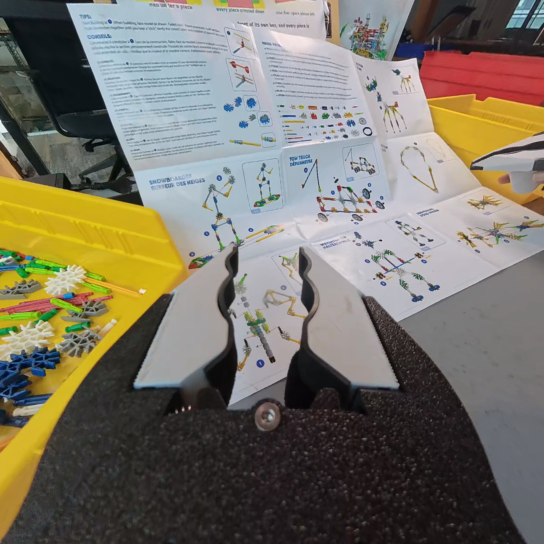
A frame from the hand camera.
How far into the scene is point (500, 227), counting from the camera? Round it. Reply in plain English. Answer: Depth: 35 cm.
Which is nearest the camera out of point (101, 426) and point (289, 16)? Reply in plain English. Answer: The nearer one is point (101, 426).
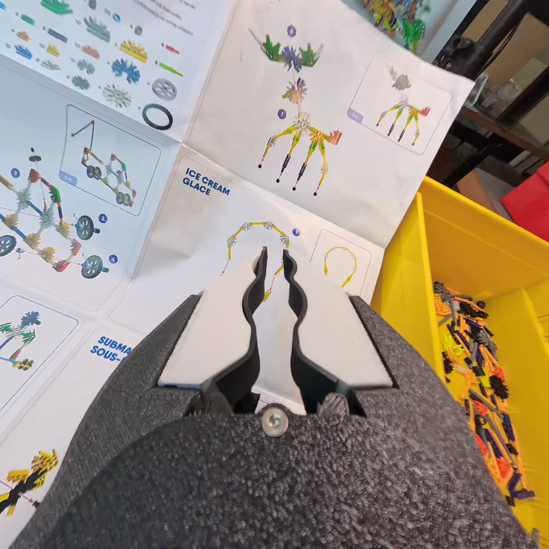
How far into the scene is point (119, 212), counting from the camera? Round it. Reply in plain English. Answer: Depth: 17 cm.
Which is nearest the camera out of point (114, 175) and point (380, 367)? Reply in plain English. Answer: The nearer one is point (380, 367).
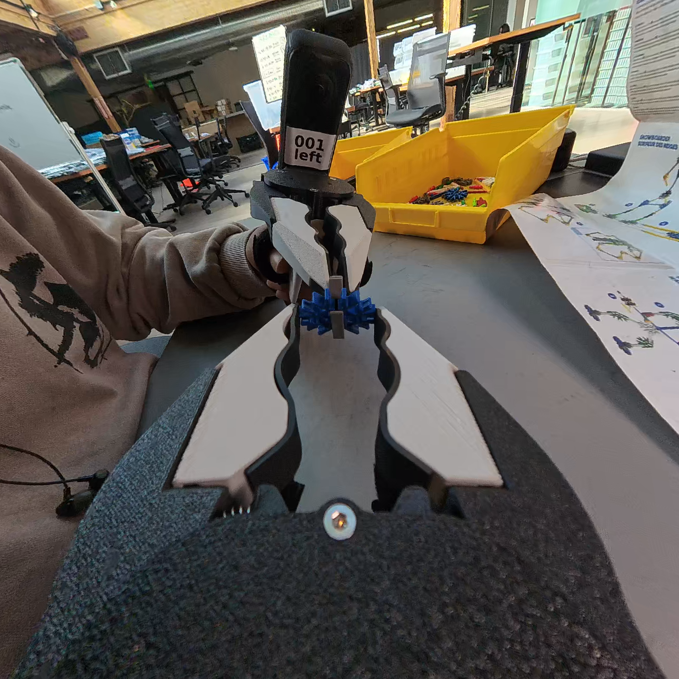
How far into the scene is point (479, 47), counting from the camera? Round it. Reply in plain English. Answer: Depth: 240 cm.
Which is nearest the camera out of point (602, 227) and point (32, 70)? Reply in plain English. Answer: The nearer one is point (602, 227).
